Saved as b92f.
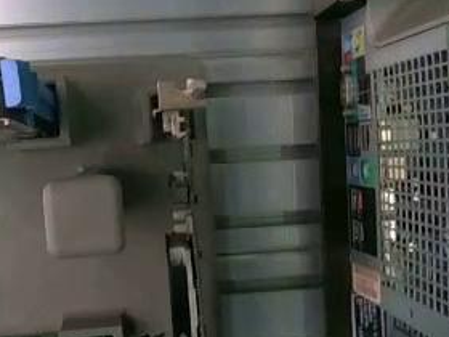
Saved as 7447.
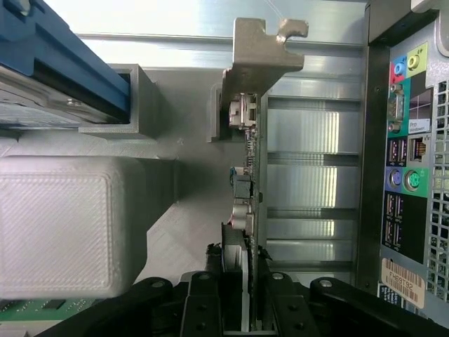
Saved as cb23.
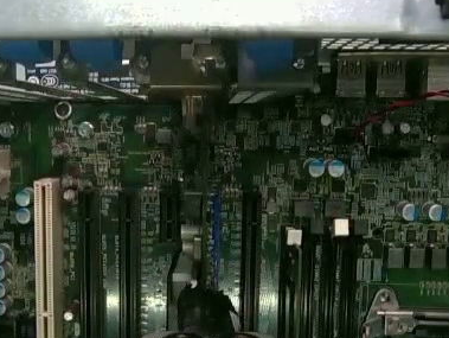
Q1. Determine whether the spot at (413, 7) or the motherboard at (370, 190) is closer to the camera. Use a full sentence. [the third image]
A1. When the spot at (413, 7) and the motherboard at (370, 190) are compared by distance to the camera, the closer is the spot at (413, 7).

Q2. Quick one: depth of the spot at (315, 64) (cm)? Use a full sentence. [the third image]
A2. The depth at the spot at (315, 64) is 12.5 centimeters.

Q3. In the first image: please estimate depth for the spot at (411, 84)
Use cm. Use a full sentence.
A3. The depth of the spot at (411, 84) is 29.9 centimeters.

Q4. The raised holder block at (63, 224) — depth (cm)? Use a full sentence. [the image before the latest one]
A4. The raised holder block at (63, 224) lies at roughly 5.2 centimeters from the camera.

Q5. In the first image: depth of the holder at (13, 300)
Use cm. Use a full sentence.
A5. The distance between the camera and the holder at (13, 300) comes out to 35.8 centimeters.

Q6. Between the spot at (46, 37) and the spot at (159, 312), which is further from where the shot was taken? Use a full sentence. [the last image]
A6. Out of the spot at (159, 312) and the spot at (46, 37), the one further from the camera is the spot at (159, 312).

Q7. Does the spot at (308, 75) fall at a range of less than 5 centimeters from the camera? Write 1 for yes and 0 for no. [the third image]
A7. 0

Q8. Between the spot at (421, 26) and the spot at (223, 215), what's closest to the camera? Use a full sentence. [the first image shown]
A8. Of the spot at (421, 26) and the spot at (223, 215), the lower depth value goes to the spot at (421, 26).

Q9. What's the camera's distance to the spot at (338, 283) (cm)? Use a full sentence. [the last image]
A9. The spot at (338, 283) has a depth from the camera of 23.9 centimeters.

